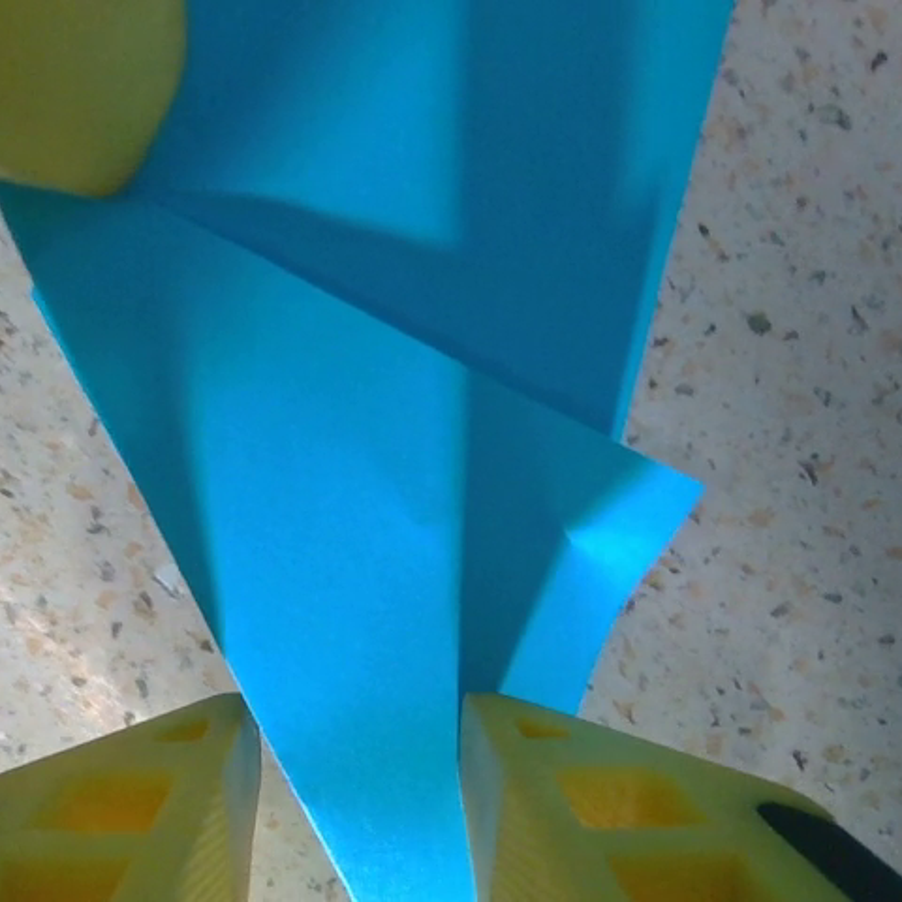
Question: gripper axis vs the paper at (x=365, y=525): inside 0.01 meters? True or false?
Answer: False.

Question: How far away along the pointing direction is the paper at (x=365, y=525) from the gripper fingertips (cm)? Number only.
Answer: 1.6

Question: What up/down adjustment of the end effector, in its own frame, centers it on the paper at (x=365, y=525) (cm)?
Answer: up by 2.1

